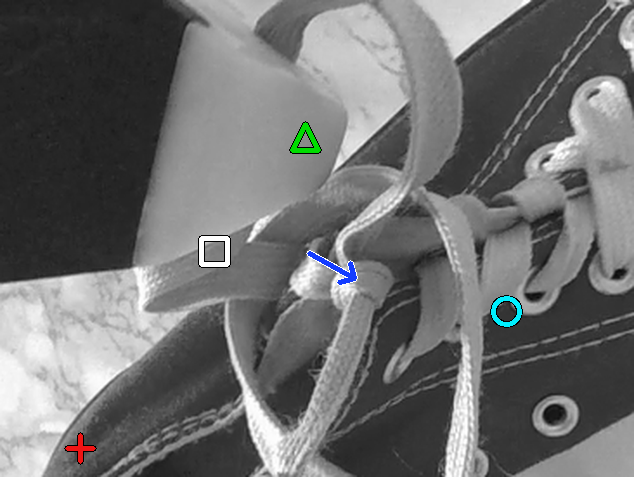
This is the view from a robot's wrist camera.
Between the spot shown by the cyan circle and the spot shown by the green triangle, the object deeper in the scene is the spot shown by the cyan circle.
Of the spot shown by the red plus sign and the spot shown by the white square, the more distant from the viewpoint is the spot shown by the red plus sign.
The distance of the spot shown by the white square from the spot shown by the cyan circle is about 2.2 inches.
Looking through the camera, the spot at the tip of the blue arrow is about 4.3 inches away.
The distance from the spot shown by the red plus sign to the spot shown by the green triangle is 3.6 inches.
